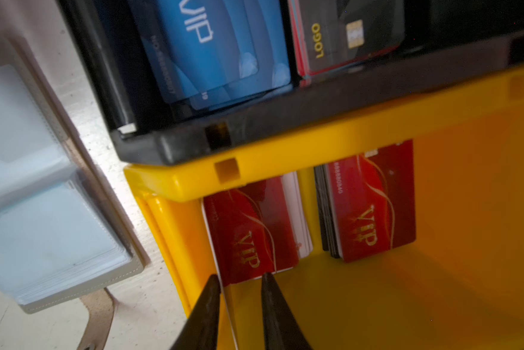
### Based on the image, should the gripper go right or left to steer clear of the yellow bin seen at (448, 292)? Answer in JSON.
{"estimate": "left"}

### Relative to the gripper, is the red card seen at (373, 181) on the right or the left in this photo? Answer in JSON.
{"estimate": "right"}

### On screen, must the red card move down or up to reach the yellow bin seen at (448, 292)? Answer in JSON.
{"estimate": "down"}

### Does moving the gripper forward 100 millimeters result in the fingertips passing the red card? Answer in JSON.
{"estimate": true}

